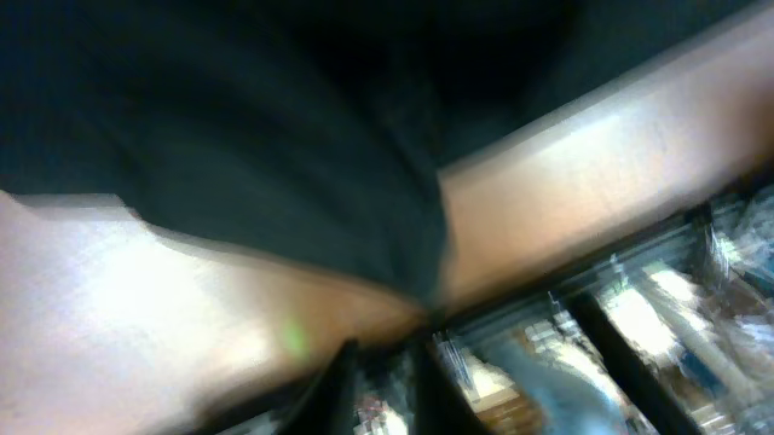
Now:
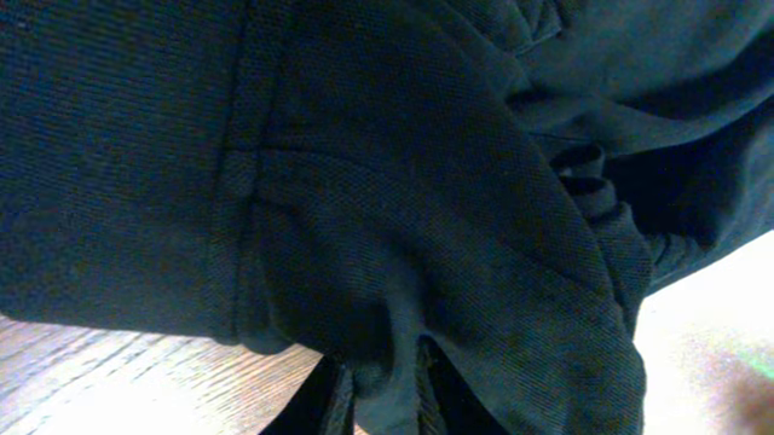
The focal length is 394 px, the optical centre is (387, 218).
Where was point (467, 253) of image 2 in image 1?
out of view
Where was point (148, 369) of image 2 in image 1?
out of view
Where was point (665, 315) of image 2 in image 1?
out of view
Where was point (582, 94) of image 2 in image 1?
out of view
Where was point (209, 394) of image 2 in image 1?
out of view
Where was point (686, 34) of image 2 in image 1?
out of view
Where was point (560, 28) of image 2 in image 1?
out of view
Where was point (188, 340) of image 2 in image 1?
out of view
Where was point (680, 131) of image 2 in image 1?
out of view
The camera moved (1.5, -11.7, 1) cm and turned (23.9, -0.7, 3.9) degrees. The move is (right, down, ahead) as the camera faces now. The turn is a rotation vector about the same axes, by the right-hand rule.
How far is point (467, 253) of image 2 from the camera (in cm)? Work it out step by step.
In image 1: out of view, so can't triangulate
Depth ≈ 10.6 cm
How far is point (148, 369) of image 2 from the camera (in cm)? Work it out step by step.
In image 1: out of view, so can't triangulate
Depth ≈ 13.8 cm
